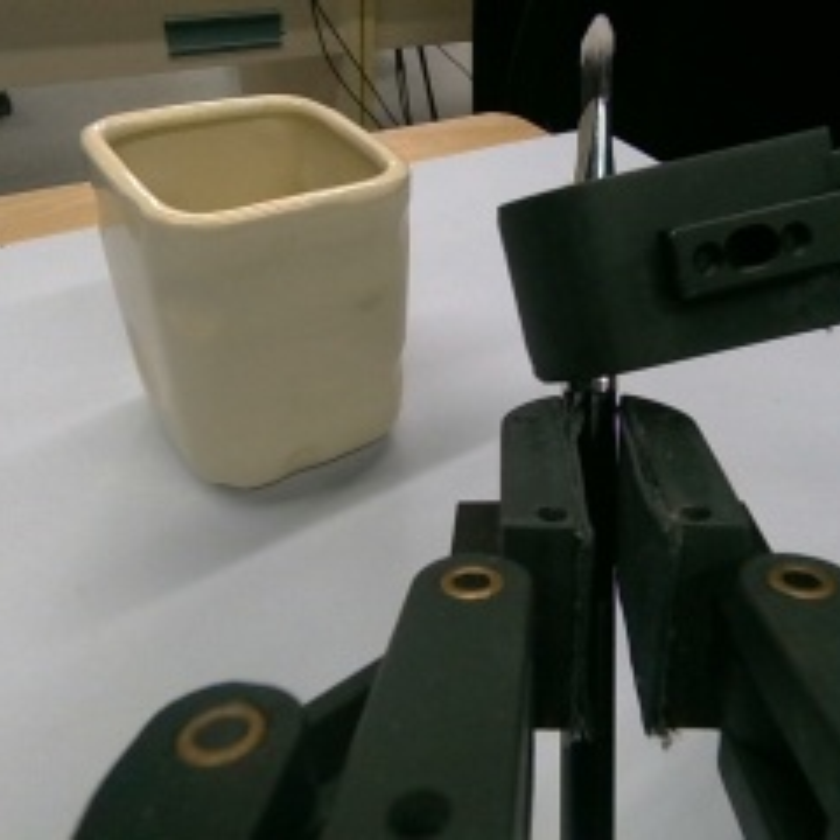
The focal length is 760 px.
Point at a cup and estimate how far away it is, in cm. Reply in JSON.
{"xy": [250, 295], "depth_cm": 21.3}
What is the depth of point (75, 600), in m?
0.230
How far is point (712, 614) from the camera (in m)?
0.077
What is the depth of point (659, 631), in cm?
7.8
